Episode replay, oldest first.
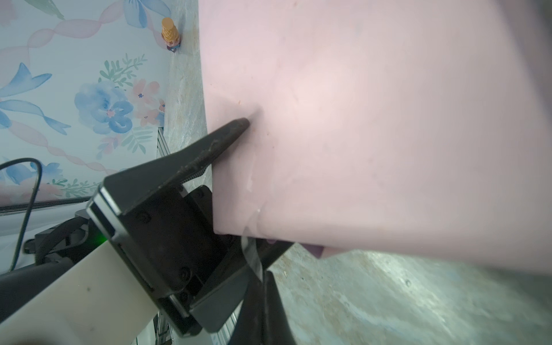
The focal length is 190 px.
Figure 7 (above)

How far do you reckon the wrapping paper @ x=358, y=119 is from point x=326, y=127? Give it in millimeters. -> Measured point to point, the wrapping paper @ x=358, y=119 and point x=326, y=127 are 10 mm apart.
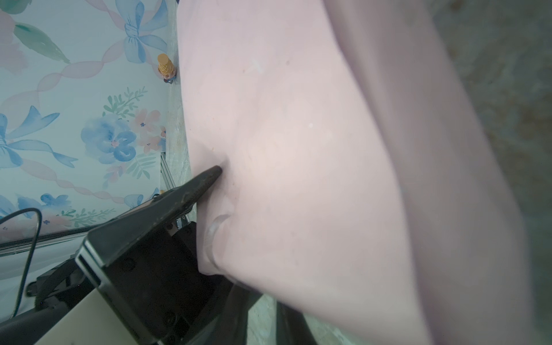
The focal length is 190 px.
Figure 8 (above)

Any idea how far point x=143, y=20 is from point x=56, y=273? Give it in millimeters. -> The distance of point x=143, y=20 from point x=56, y=273 is about 583 mm.
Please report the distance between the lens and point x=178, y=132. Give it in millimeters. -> The depth of point x=178, y=132 is 479 mm.
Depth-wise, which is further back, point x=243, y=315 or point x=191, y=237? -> When point x=243, y=315 and point x=191, y=237 are compared by camera distance, the farther is point x=191, y=237.
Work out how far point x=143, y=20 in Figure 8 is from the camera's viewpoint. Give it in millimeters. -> The distance from the camera to point x=143, y=20 in Figure 8 is 512 mm.
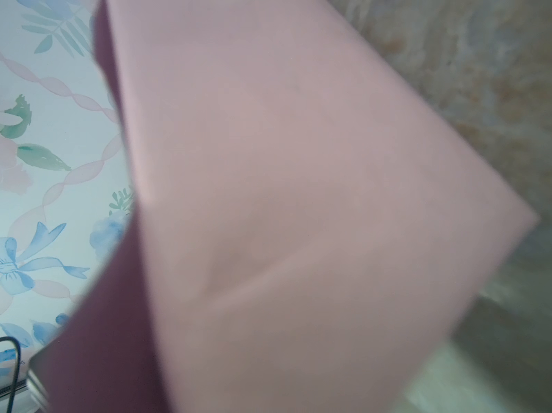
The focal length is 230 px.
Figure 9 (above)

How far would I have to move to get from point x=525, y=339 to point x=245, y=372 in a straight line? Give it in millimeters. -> Point x=245, y=372 lies at a distance from point x=525, y=339 of about 89 mm.
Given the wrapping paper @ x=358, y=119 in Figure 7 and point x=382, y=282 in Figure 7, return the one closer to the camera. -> Between the wrapping paper @ x=358, y=119 in Figure 7 and point x=382, y=282 in Figure 7, the one closer to the camera is the wrapping paper @ x=358, y=119 in Figure 7.
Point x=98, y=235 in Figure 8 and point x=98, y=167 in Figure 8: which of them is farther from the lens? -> Comparing how far point x=98, y=235 in Figure 8 and point x=98, y=167 in Figure 8 are from the camera, the farther is point x=98, y=167 in Figure 8.
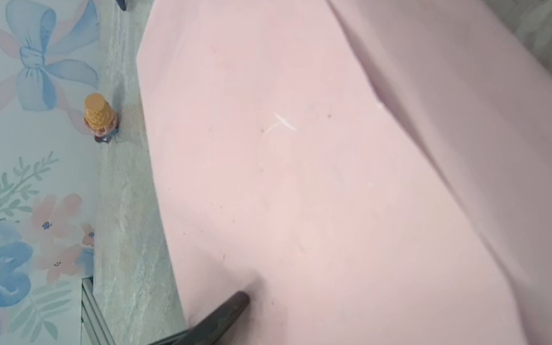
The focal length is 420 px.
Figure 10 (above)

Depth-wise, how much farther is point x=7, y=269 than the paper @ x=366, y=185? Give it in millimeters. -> The front-to-back separation from the paper @ x=366, y=185 back to point x=7, y=269 is 564 mm.
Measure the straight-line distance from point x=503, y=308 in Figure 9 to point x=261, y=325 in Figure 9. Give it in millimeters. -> A straight line from point x=503, y=308 in Figure 9 to point x=261, y=325 in Figure 9 would be 78 mm long.
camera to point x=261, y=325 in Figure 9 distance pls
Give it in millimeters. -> The distance from the camera to point x=261, y=325 in Figure 9 is 91 mm.
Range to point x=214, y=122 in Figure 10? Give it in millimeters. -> From where the picture was taken, point x=214, y=122 in Figure 10 is about 159 mm away.
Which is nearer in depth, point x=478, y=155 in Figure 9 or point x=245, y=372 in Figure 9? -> Looking at point x=478, y=155 in Figure 9 and point x=245, y=372 in Figure 9, the camera sits closer to point x=478, y=155 in Figure 9.
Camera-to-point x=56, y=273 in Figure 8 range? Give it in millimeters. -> Point x=56, y=273 in Figure 8 is at a depth of 183 mm.
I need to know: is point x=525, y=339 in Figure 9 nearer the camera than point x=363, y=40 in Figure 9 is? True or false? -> true
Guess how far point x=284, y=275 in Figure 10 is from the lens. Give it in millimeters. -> The camera sees point x=284, y=275 in Figure 10 at a depth of 119 mm.
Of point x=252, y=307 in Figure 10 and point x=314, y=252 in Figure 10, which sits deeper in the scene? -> From the camera's viewpoint, the farther of point x=252, y=307 in Figure 10 and point x=314, y=252 in Figure 10 is point x=252, y=307 in Figure 10.
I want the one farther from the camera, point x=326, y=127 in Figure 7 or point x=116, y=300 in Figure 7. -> Of point x=326, y=127 in Figure 7 and point x=116, y=300 in Figure 7, the more distant from the viewpoint is point x=116, y=300 in Figure 7.
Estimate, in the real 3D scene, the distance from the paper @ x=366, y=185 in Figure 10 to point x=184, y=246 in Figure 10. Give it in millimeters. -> Straight-line distance, the paper @ x=366, y=185 in Figure 10 to point x=184, y=246 in Figure 10: 108 mm.
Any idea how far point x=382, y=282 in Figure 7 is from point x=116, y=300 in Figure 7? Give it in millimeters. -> From point x=382, y=282 in Figure 7 to point x=116, y=300 in Figure 7 it is 156 mm.
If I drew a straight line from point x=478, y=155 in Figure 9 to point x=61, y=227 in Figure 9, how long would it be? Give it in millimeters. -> The 3D distance between point x=478, y=155 in Figure 9 and point x=61, y=227 in Figure 9 comes to 767 mm.
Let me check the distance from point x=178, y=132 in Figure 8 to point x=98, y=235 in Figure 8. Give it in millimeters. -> The straight-line distance between point x=178, y=132 in Figure 8 and point x=98, y=235 in Figure 8 is 410 mm.
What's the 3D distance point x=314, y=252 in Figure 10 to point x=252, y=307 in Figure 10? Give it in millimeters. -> The distance from point x=314, y=252 in Figure 10 to point x=252, y=307 in Figure 10 is 40 mm.
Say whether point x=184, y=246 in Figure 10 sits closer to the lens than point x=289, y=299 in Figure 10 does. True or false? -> false
